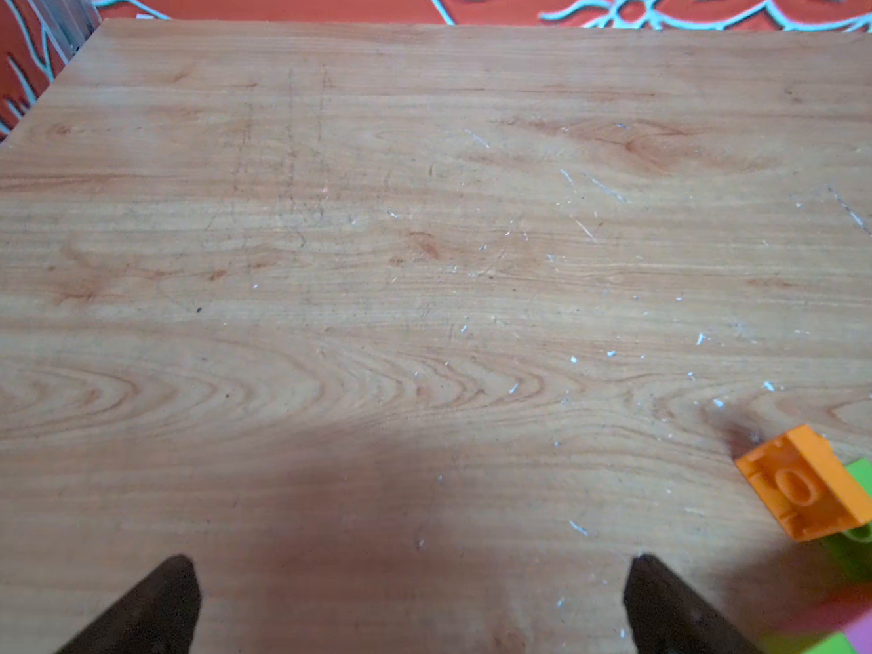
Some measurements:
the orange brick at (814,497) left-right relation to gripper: right
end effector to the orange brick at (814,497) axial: 5 centimeters
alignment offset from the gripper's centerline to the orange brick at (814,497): 14 centimeters right, 3 centimeters down
